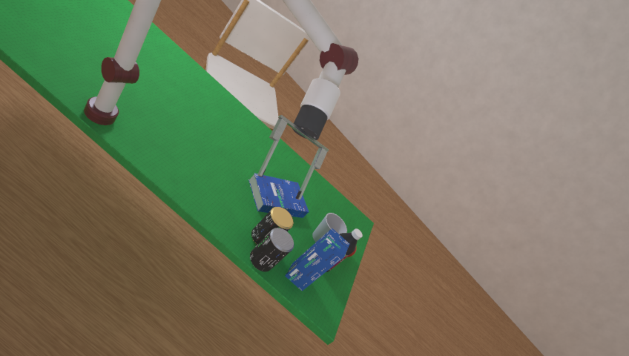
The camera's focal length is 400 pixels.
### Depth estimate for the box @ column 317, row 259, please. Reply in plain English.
The distance from the camera to the box @ column 317, row 259 is 1.05 meters.

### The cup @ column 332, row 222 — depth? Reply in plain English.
From the lens, the cup @ column 332, row 222 is about 1.32 meters away.

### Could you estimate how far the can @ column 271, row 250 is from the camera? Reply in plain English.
Along the camera's viewing axis, the can @ column 271, row 250 is 1.02 meters out.

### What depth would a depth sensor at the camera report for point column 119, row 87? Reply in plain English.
The depth of point column 119, row 87 is 1.00 meters.

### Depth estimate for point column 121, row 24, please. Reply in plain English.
The range from the camera to point column 121, row 24 is 1.40 meters.

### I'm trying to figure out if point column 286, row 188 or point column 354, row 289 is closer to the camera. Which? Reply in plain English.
In this photo, of point column 286, row 188 and point column 354, row 289, the one closer to the camera is point column 286, row 188.

